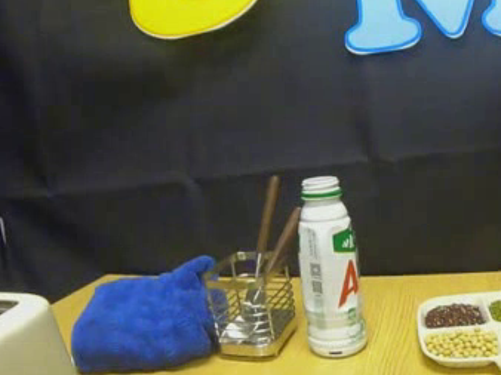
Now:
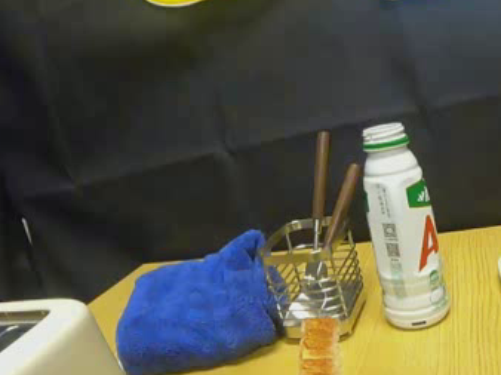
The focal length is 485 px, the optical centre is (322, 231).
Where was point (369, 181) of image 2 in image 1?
[303, 225]
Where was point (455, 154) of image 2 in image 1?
[400, 206]
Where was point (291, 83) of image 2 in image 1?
[258, 123]
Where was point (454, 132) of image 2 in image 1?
[401, 185]
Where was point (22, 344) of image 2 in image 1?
out of view
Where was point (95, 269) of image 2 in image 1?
[60, 273]
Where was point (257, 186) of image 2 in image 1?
[219, 215]
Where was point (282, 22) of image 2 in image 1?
[258, 66]
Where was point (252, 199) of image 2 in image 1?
[213, 227]
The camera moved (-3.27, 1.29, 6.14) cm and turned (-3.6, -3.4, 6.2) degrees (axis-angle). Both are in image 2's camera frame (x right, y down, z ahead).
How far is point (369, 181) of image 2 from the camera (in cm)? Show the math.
In image 1: (303, 225)
Lens distortion: too large to triangulate
Depth ≈ 40.4 cm
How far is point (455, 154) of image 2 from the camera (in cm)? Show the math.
In image 1: (400, 206)
Lens distortion: too large to triangulate
Depth ≈ 62.6 cm
